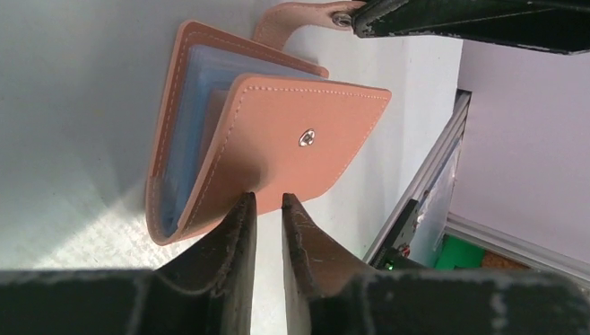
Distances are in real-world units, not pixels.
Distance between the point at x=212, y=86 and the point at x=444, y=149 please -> About 48.0 cm.
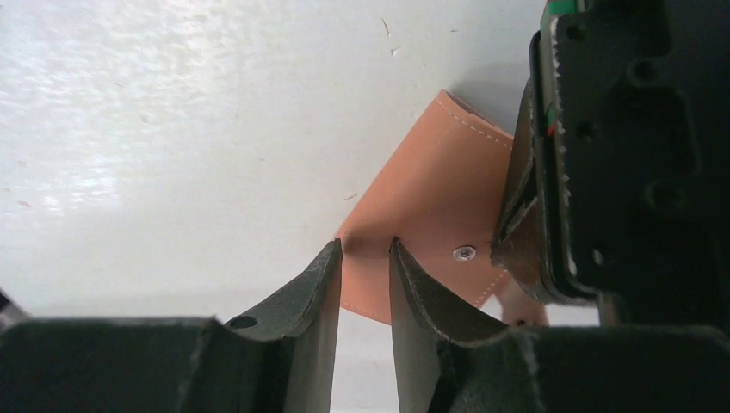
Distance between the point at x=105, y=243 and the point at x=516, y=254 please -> About 19.4 cm.
